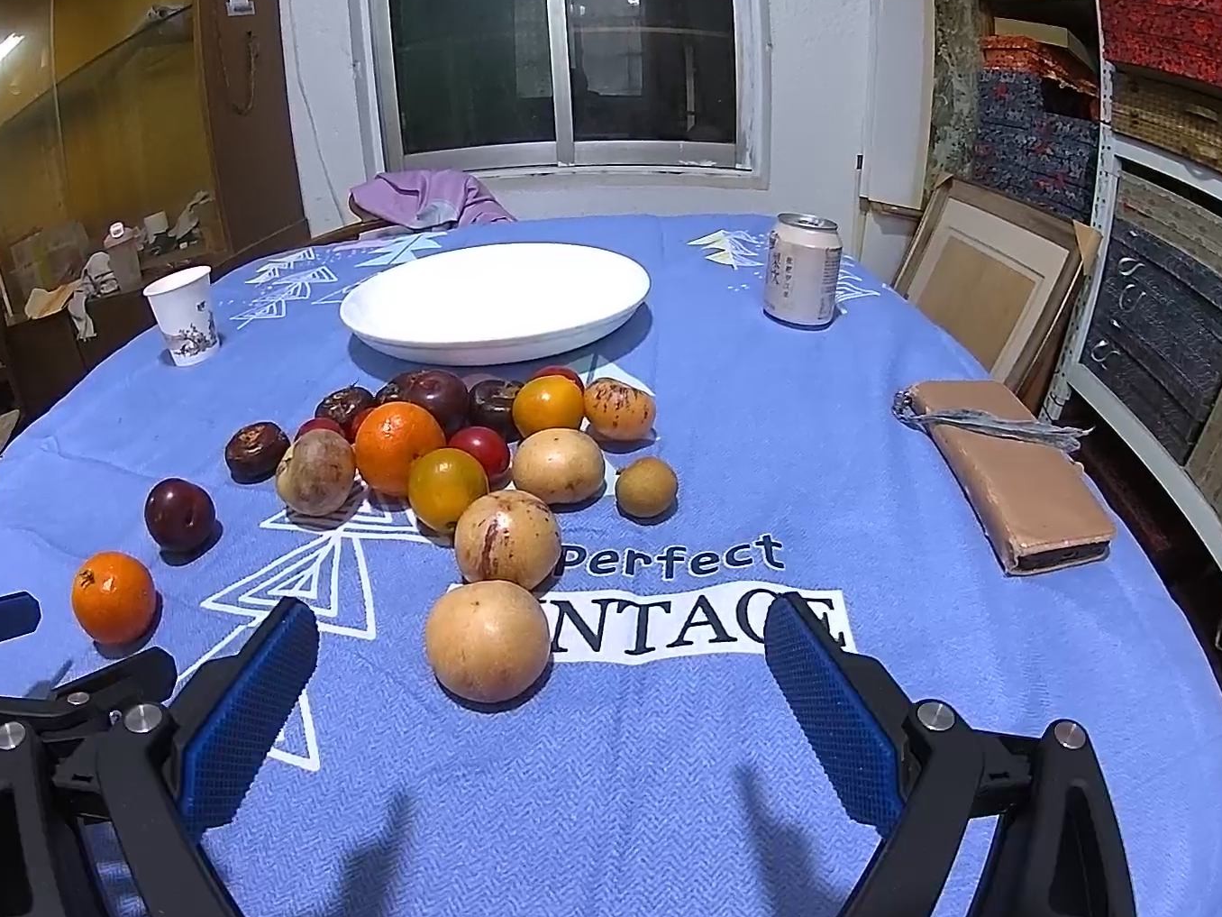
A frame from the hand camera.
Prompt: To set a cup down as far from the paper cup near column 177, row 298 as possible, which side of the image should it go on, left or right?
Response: Right

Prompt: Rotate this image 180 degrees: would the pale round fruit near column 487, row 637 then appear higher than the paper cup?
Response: Yes

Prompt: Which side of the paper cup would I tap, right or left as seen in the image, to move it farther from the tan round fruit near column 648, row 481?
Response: Right

